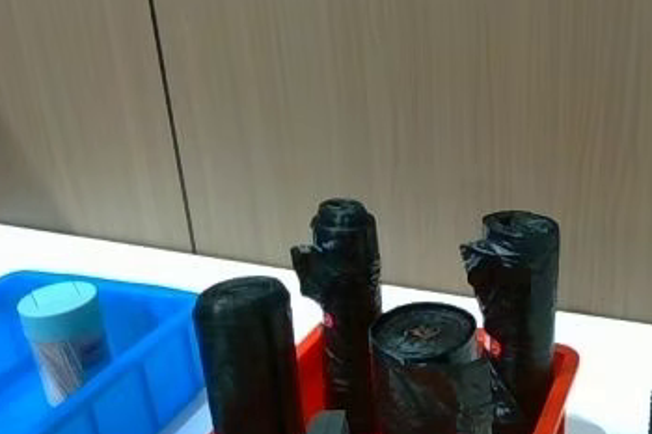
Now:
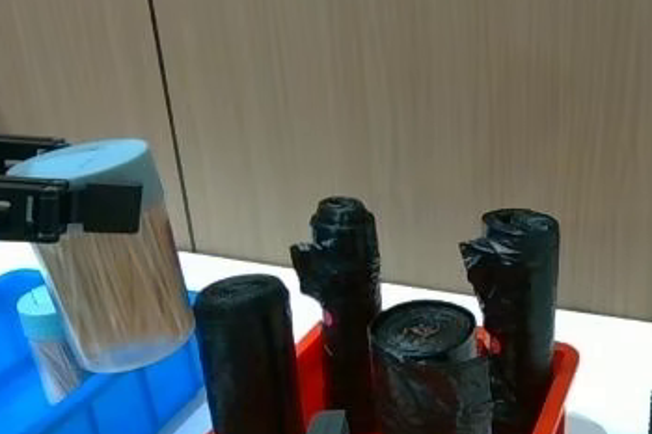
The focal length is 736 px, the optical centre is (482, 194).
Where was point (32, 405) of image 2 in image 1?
[33, 406]
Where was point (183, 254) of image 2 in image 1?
[184, 255]
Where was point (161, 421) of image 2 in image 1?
[161, 423]
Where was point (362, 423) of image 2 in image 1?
[362, 424]
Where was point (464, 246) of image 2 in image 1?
[465, 248]
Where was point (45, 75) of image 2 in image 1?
[46, 76]
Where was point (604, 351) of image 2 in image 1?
[605, 352]
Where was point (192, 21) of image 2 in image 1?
[193, 22]
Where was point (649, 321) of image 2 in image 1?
[649, 322]
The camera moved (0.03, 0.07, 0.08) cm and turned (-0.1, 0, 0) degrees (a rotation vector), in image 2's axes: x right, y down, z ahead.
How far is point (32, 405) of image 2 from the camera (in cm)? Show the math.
In image 1: (33, 406)
Lens distortion: small
Corrected for the turn = (33, 406) rotated by (0.1, 0, 0) degrees = (33, 405)
Shift in x = 33 - 32 = 1 px, too small to triangulate
Depth by eye ≈ 52.9 cm
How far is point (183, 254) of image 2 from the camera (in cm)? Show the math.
In image 1: (184, 255)
Lens distortion: small
Corrected for the turn = (184, 255) rotated by (0.1, 0, 0) degrees = (184, 254)
Shift in x = 184 - 183 = 1 px, too small to triangulate
Depth by eye ≈ 76.7 cm
